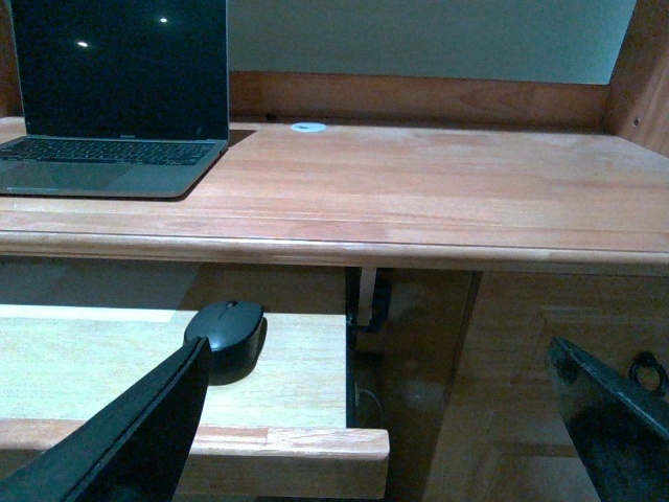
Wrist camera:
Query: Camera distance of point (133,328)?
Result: About 36.9 centimetres
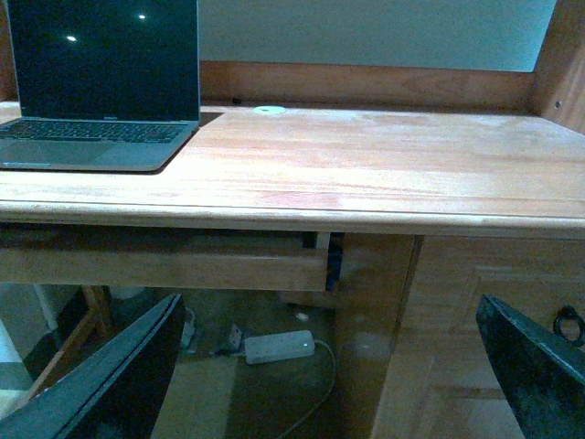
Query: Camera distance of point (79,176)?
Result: About 41.0 centimetres
